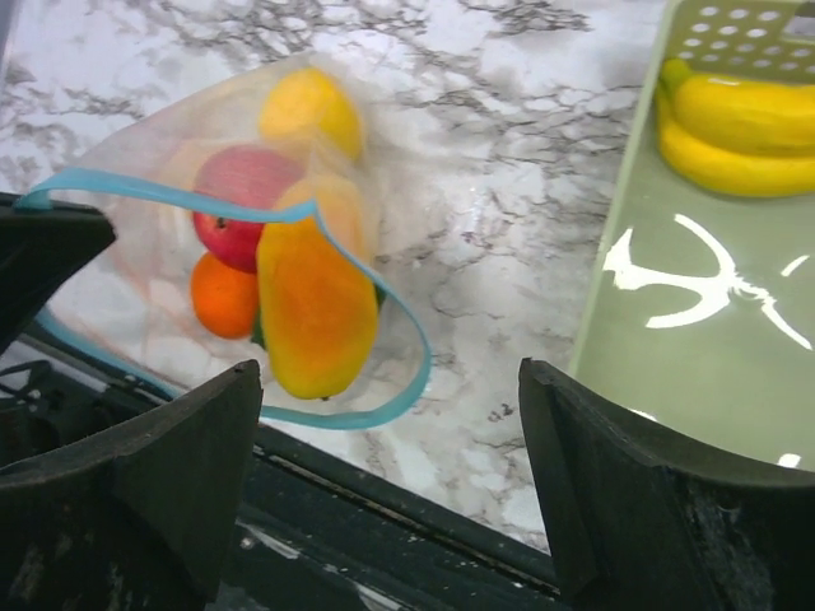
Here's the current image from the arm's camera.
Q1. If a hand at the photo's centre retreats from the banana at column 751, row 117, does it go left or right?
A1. Left.

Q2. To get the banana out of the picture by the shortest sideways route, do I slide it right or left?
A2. Right.

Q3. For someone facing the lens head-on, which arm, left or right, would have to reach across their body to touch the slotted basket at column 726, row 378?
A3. Right.

